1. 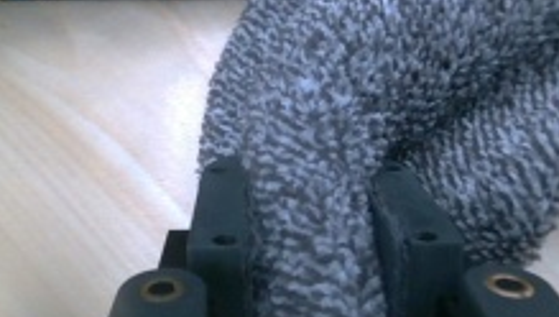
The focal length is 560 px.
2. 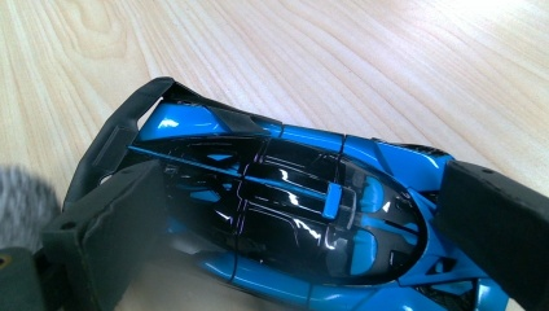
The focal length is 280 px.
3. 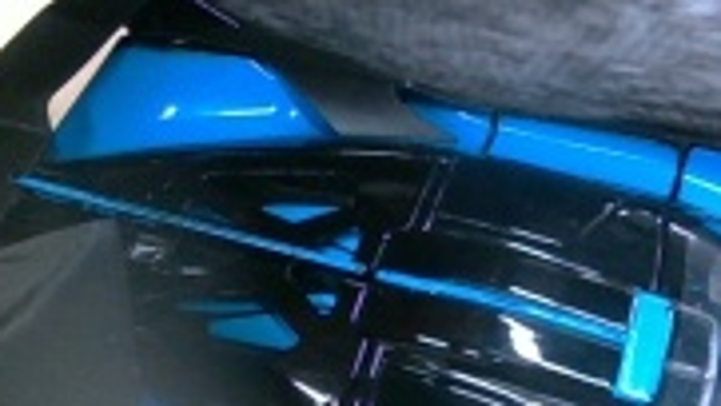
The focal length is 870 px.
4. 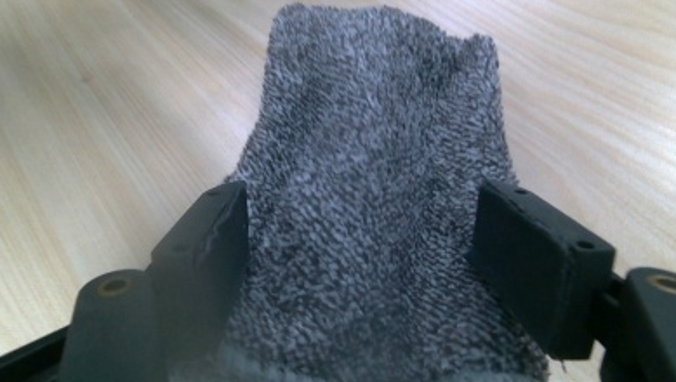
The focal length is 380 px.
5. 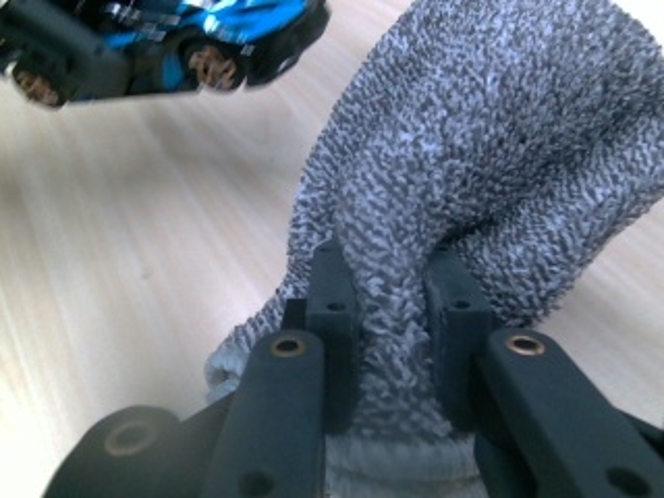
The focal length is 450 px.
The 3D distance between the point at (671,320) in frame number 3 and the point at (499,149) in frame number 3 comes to 3 centimetres.
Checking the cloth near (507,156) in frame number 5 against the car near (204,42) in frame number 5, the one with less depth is the cloth.
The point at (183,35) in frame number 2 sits 18 centimetres from the camera.
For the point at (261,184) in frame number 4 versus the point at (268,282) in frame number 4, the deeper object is the point at (261,184) in frame number 4.
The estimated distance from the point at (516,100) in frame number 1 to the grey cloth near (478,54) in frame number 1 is 1 centimetre.
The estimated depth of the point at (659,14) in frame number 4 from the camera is 19 centimetres.
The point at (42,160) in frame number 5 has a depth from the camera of 28 centimetres.
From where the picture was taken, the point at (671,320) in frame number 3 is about 8 centimetres away.
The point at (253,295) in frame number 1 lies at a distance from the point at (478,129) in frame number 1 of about 5 centimetres.
